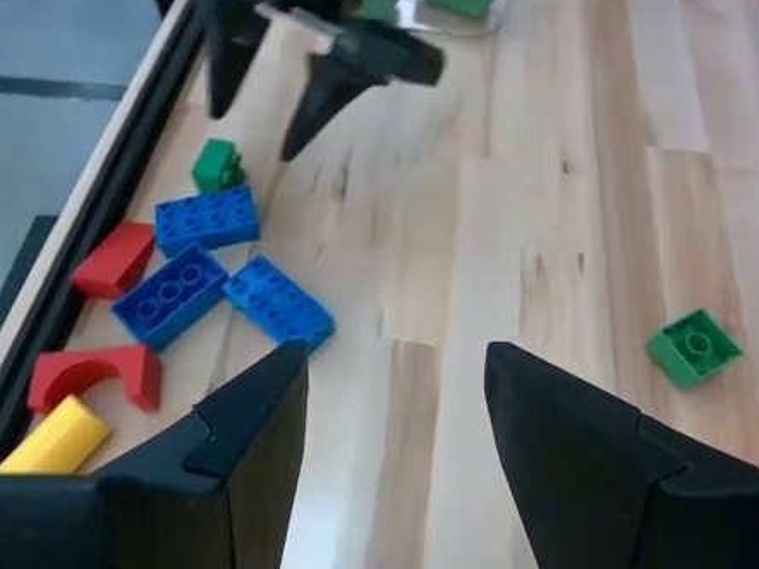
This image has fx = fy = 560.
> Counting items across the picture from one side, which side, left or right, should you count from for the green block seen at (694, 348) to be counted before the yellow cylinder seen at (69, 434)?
right
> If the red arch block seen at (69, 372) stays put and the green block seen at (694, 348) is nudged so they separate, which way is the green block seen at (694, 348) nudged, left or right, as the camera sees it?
right
